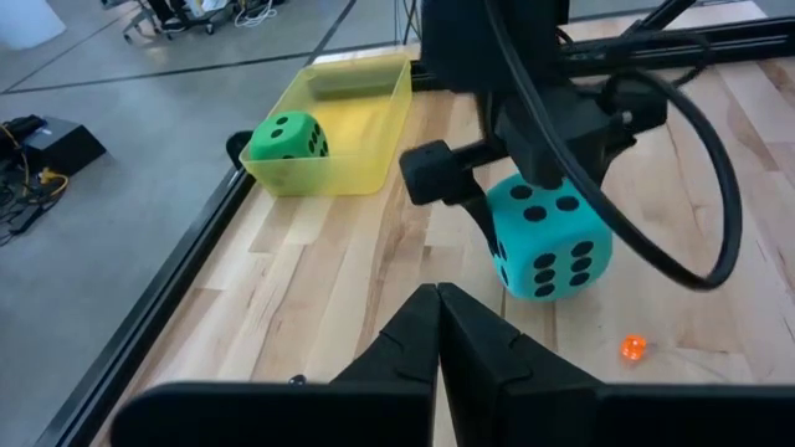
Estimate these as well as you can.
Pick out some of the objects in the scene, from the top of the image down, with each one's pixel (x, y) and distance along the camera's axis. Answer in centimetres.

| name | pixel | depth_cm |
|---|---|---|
| yellow plastic bin | [362, 106] | 66.3 |
| black box | [63, 147] | 263.5 |
| small orange die | [632, 347] | 30.7 |

